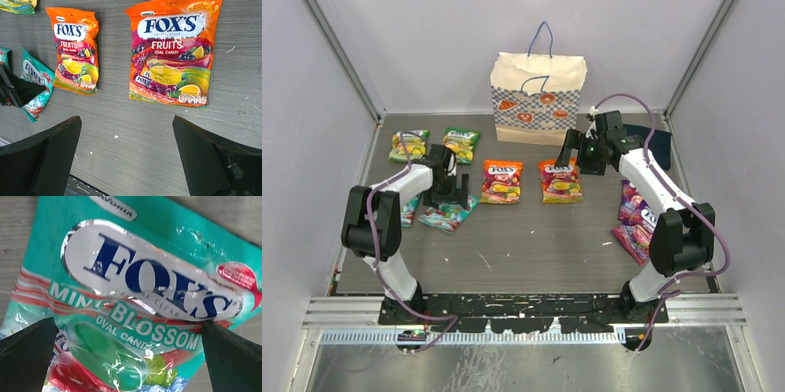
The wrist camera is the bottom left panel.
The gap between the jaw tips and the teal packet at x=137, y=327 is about 1.8 centimetres.
